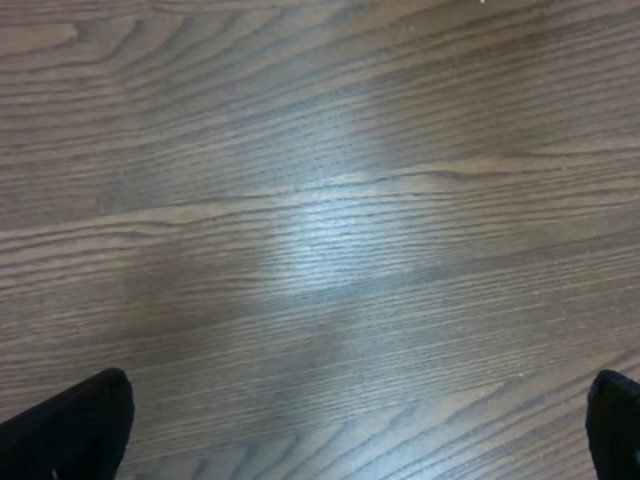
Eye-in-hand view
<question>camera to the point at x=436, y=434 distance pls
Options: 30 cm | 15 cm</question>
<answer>30 cm</answer>
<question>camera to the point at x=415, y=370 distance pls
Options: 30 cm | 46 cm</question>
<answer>30 cm</answer>
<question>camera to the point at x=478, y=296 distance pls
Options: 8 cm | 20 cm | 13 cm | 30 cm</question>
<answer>30 cm</answer>
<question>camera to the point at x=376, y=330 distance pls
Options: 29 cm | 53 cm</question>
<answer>29 cm</answer>
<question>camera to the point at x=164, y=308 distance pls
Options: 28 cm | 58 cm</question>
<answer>28 cm</answer>
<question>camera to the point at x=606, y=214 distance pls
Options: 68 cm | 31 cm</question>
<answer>31 cm</answer>
